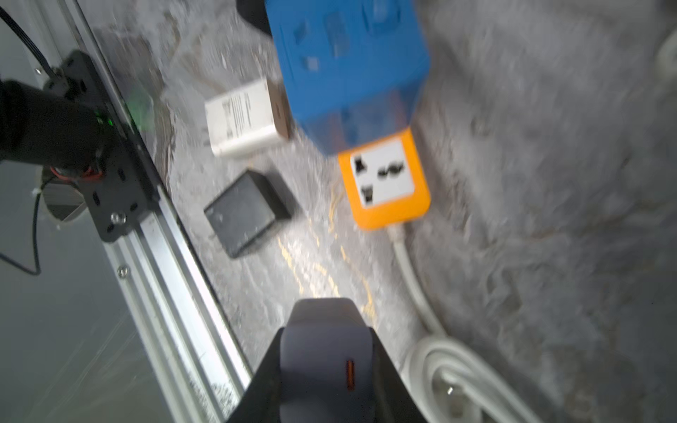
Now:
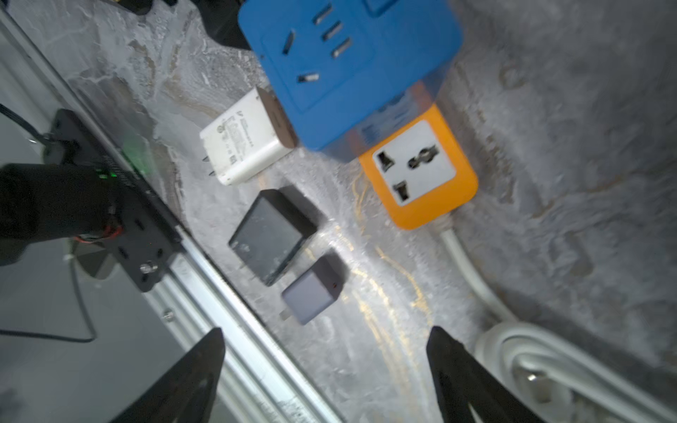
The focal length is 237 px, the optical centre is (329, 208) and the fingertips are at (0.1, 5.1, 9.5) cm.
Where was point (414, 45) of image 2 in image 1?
[395, 59]
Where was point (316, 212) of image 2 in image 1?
[294, 203]
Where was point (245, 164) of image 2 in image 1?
[240, 140]
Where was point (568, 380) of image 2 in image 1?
[480, 399]
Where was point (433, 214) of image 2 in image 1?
[389, 220]
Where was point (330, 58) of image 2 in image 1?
[331, 52]
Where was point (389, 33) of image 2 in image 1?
[378, 42]
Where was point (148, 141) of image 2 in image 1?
[154, 101]
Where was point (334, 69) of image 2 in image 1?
[331, 62]
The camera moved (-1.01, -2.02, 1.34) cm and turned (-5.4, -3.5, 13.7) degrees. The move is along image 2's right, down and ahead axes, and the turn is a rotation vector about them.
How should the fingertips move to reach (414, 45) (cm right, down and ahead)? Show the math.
In image 1: (395, 59)
Lens distortion: small
Without the rotation = (395, 59) rotated by (5.4, 3.5, -13.7) degrees = (373, 9)
Shift in x = 373 - 414 = -41 px
Pixels from centre = 373 - 329 = 44 px
Depth = (focal length · move right - pixels from centre · move ahead) / shift = (237 · (-1.01) - 44 · 1.34) / (-41) = (-239.37 - 58.96) / (-41) = -298.33 / (-41) = 7.3 cm
Right of the camera ≈ 2.6 cm
Down from the camera ≈ -4.7 cm
From the fingertips = (right, down, depth) - fingertips = (2.6, -4.7, 7.3) - (0.1, 5.1, 9.5) = (2.5, -9.8, -2.2) cm
Between the fingers? no
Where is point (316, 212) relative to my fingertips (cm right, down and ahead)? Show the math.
In image 1: (294, 203)
Lens distortion: small
Without the rotation = (294, 203) rotated by (5.4, 3.5, -13.7) degrees = (306, 188)
Shift in y = 188 - 212 = -24 px
Pixels from centre = 188 - 208 = -20 px
Depth = (focal length · move down - pixels from centre · move ahead) / shift = (237 · (-2.02) - (-20) · 1.34) / (-24) = (-478.74 - (-26.8)) / (-24) = -451.94 / (-24) = 18.8 cm
Right of the camera = (x - centre x) · depth / focal length = (316 - 329) · 18.8 / 237 = -1.0 cm
Down from the camera = (y - centre y) · depth / focal length = (212 - 208) · 18.8 / 237 = 0.3 cm
From the fingertips = (right, down, depth) - fingertips = (-1.0, 0.3, 18.8) - (0.1, 5.1, 9.5) = (-1.1, -4.8, 9.3) cm
Between the fingers? no
